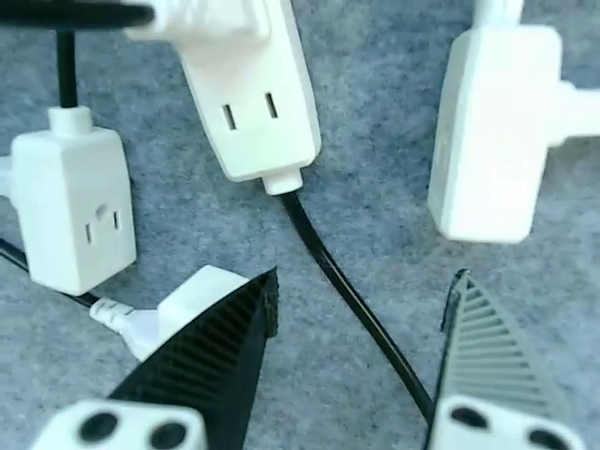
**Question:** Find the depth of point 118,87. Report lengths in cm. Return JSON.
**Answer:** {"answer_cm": 13.3}

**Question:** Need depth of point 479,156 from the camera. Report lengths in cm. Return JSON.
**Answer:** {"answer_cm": 9.7}

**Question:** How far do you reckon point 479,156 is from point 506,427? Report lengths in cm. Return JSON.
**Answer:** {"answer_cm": 5.6}

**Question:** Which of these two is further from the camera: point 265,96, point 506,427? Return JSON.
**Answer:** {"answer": "point 265,96"}

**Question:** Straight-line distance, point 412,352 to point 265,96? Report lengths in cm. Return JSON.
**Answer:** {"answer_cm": 10.2}

